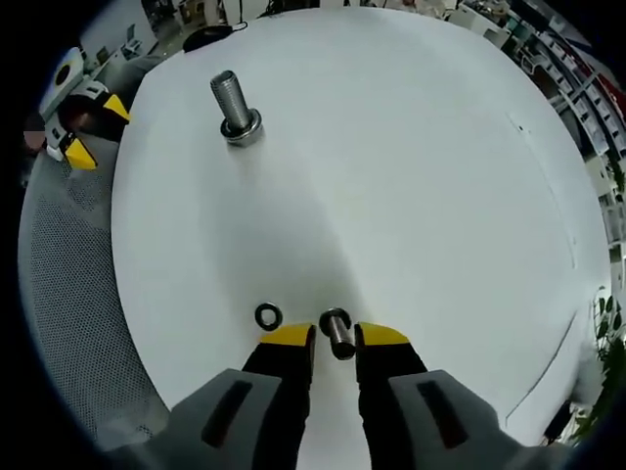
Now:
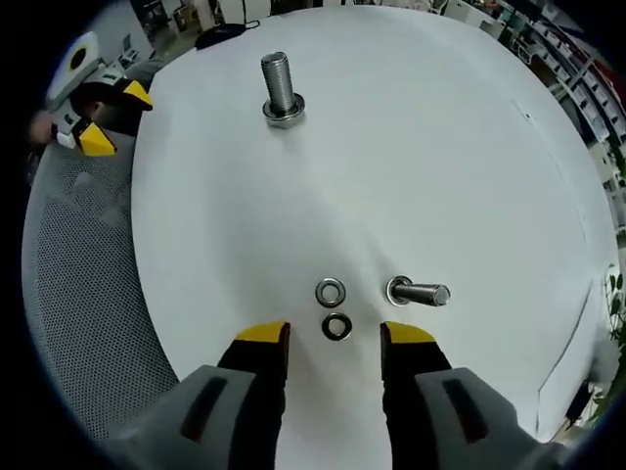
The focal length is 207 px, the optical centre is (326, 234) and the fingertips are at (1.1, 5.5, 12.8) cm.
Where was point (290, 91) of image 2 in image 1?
[245, 108]
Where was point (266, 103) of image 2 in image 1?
[226, 119]
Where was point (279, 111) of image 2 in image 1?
[236, 128]
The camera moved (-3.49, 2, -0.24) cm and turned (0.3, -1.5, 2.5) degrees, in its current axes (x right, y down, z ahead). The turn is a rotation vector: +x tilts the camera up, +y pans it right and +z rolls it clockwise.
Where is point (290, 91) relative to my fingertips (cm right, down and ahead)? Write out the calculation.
Same point in image 1: (245, 108)
Lens distortion: too large to triangulate
Depth by eye ≈ 13.5 cm
Right of the camera ≈ -2.8 cm
Down from the camera ≈ -11.4 cm
From the fingertips = (right, down, depth) - fingertips = (-2.8, -11.4, 13.5) - (1.1, 5.5, 12.8) = (-3.9, -16.9, 0.7) cm
Would closing now pinch that exact spot? no
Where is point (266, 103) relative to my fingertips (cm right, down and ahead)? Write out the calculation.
Same point in image 1: (226, 119)
Lens distortion: too large to triangulate
Depth by eye ≈ 15.2 cm
Right of the camera ≈ -5.3 cm
Down from the camera ≈ -11.6 cm
From the fingertips = (right, down, depth) - fingertips = (-5.3, -11.6, 15.2) - (1.1, 5.5, 12.8) = (-6.4, -17.1, 2.4) cm
Would closing now pinch that exact spot? no
